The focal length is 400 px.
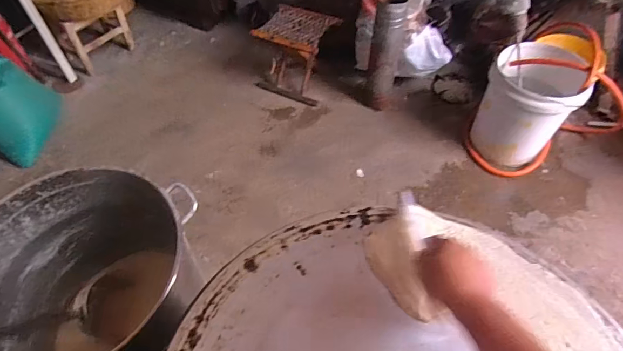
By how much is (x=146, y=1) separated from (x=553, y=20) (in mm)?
2027

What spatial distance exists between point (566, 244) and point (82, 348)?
165.0 centimetres

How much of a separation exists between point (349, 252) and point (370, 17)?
1.41 m

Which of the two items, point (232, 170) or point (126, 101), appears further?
point (126, 101)

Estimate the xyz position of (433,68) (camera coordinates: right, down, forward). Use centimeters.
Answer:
(53.3, -46.8, 180.3)

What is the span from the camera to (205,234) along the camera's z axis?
56.32 inches

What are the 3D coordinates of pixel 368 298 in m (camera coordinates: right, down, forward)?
(0.079, 0.173, 0.552)

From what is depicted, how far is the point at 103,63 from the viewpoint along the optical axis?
2.01 meters

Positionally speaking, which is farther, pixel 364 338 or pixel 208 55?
pixel 208 55

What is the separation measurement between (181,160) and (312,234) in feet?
3.86

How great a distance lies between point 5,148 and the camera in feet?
5.06

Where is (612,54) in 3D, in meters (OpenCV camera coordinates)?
(1.203, -0.483, 1.687)

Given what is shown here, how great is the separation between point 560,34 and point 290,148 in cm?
115.3

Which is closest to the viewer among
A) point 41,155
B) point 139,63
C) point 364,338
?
point 364,338

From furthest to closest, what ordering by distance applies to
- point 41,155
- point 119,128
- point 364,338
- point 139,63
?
point 139,63 > point 119,128 > point 41,155 > point 364,338

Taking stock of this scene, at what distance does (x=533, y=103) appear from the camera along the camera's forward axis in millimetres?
1478

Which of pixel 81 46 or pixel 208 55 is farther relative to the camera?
pixel 208 55

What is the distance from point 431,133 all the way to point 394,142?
20.0cm

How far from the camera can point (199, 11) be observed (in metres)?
2.22

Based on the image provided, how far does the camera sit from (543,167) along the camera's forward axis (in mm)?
1690

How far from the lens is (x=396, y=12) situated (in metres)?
1.55

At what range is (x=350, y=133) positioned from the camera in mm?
1723

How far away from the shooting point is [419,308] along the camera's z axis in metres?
0.54
